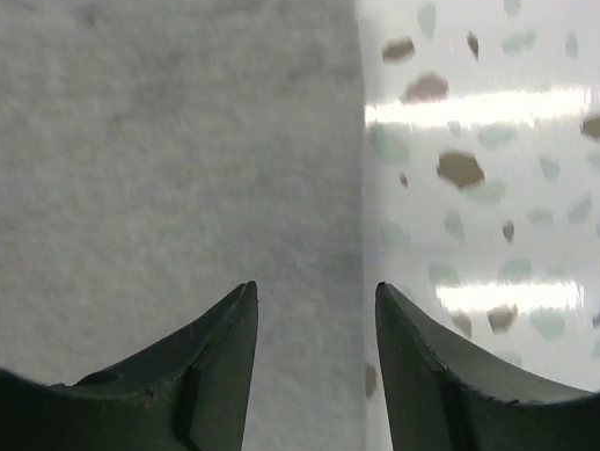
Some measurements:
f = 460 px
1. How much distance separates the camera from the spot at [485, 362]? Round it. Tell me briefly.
8 cm.
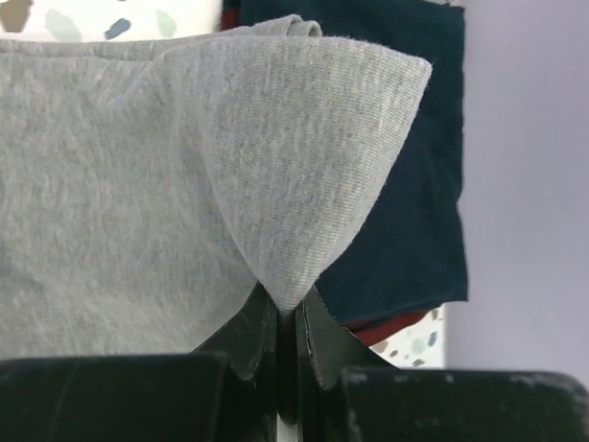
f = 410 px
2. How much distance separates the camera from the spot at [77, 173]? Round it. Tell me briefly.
18 cm.
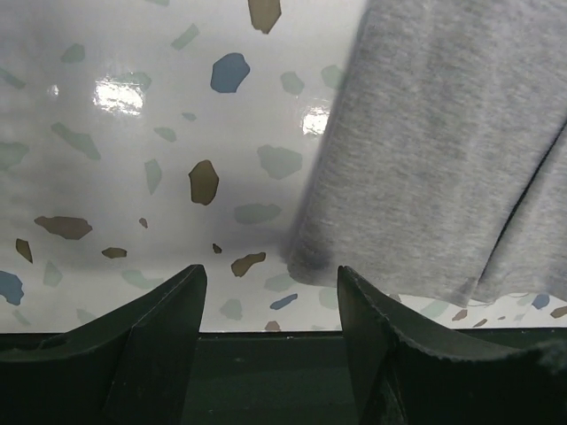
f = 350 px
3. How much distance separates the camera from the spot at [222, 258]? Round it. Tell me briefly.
17 cm.
